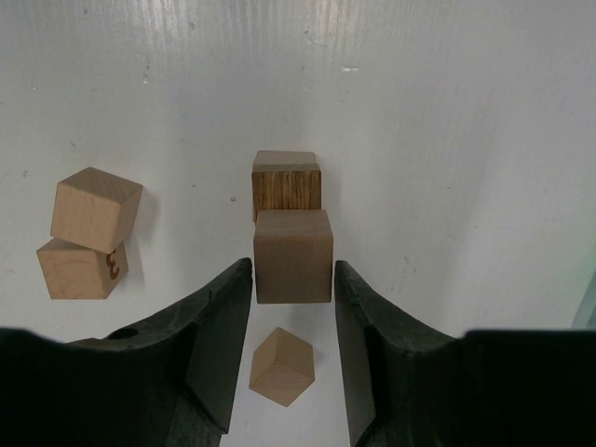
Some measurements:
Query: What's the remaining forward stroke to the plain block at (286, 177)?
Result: 3.3 cm or so.
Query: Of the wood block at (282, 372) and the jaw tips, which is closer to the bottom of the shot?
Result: The wood block at (282, 372) is closer to the bottom edge than the jaw tips.
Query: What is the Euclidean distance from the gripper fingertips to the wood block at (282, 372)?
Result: 10.1 cm in a straight line.
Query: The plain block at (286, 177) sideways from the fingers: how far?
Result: Best guess: 0.3 cm to the left.
